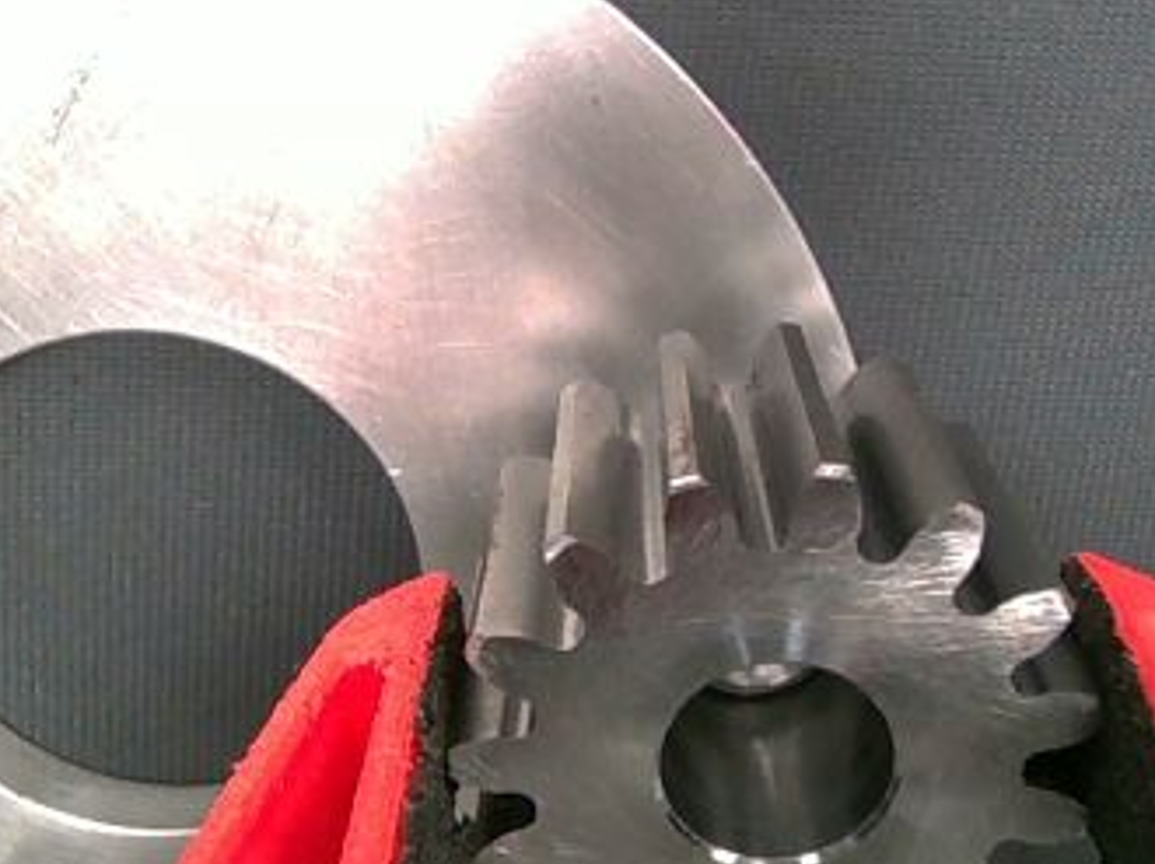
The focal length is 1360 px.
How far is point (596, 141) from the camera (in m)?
0.117
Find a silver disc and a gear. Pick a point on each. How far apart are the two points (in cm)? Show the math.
Silver disc: pixel (257, 99), depth ≈ 11.5 cm
Gear: pixel (768, 701), depth ≈ 9.4 cm
Difference across the image ≈ 6.1 cm
Depth difference = 11.5 − 9.4 = 2.1 cm
Straight-line distance = √(difference across the image² + depth difference²) = √(6.1² + 2.1²) = 6.5 cm
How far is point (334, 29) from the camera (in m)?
0.114
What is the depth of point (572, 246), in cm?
12.0
